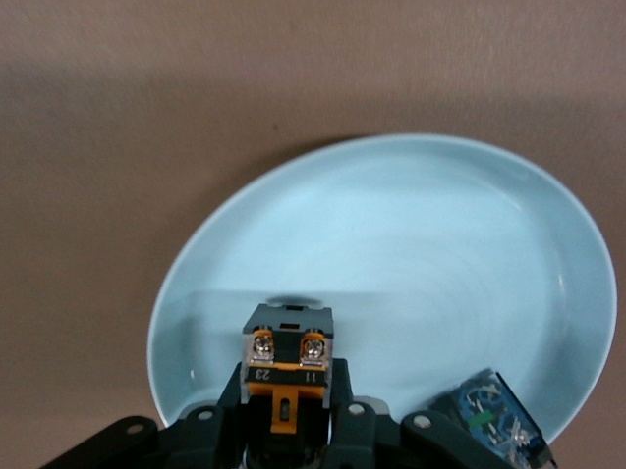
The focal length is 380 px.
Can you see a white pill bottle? no
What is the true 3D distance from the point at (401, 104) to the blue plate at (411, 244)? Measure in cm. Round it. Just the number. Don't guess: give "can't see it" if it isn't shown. 5
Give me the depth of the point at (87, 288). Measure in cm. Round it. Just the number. 15
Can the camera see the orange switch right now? yes
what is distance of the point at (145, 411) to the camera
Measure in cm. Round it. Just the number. 17
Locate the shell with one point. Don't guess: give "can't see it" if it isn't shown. can't see it
